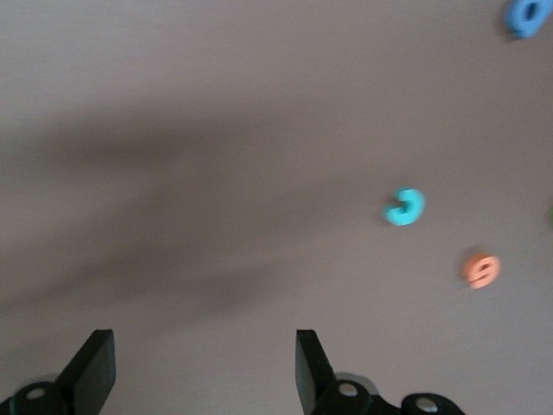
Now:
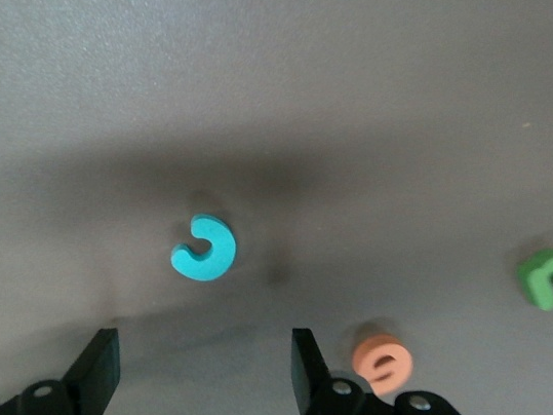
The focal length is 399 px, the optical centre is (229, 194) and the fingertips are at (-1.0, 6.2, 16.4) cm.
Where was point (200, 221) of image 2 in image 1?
[406, 191]
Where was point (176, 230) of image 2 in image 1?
[389, 197]
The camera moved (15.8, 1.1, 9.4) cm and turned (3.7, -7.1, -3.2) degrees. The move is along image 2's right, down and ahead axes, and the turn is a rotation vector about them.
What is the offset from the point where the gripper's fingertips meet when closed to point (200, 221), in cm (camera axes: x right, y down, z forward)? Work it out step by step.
Match in image 1: (406, 191)
Lens distortion: small
Corrected for the turn = (406, 191) rotated by (-3.7, 7.1, 3.2) degrees = (469, 230)
Shift in x = 469 − 200 = 269 px
Pixels from centre = 469 − 229 = 240 px
Depth = (focal length × move right − pixels from centre × move ahead) / shift = (399 × 15.8 − 240 × 9.4) / 269 = (6304.2 − 2256) / 269 = 4048.2 / 269 = 15.0 cm
Right of the camera = (x − centre x) × depth / focal length = (200 − 229) × 15.0 / 399 = -1.1 cm
Down from the camera = (y − centre y) × depth / focal length = (221 − 194) × 15.0 / 399 = 1.0 cm
Offset = (right, down, depth) − fingertips = (-1.1, 1.0, 15.0) − (-1.0, 6.2, 16.4) = (-0.1, -5.2, -1.4) cm
Between the fingers? no
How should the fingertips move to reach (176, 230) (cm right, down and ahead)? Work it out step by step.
Match in image 1: (389, 197)
Lens distortion: small
Corrected for the turn = (389, 197) rotated by (-3.7, 7.1, 3.2) degrees = (449, 235)
Shift in x = 449 − 176 = 273 px
Pixels from centre = 449 − 229 = 220 px
Depth = (focal length × move right − pixels from centre × move ahead) / shift = (399 × 15.8 − 220 × 9.4) / 273 = (6304.2 − 2068) / 273 = 4236.2 / 273 = 15.5 cm
Right of the camera = (x − centre x) × depth / focal length = (176 − 229) × 15.5 / 399 = -2.1 cm
Down from the camera = (y − centre y) × depth / focal length = (230 − 194) × 15.5 / 399 = 1.4 cm
Offset = (right, down, depth) − fingertips = (-2.1, 1.4, 15.5) − (-1.0, 6.2, 16.4) = (-1.1, -4.8, -0.9) cm
Between the fingers? no
